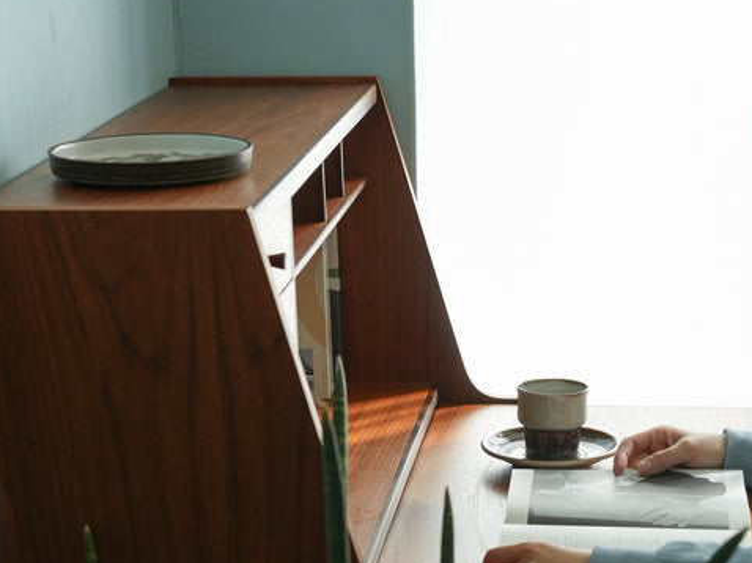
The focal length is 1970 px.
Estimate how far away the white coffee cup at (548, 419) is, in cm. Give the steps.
Endpoints: (552, 378), (552, 460)
True span ≈ 8.8 cm
Span in pixels = 460 − 378 = 82 px
Depth = focal length × true span ÷ span in pixels = 1970 × 8.8 ÷ 82 = 211.4 cm
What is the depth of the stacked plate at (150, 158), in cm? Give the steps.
Endpoints: (48, 163), (252, 157)
True span ≈ 17.4 cm
Span in pixels = √((252 − 48)² + (163 − 157)²) = 204 px
Depth = focal length × true span ÷ span in pixels = 1970 × 17.4 ÷ 204 = 168.0 cm
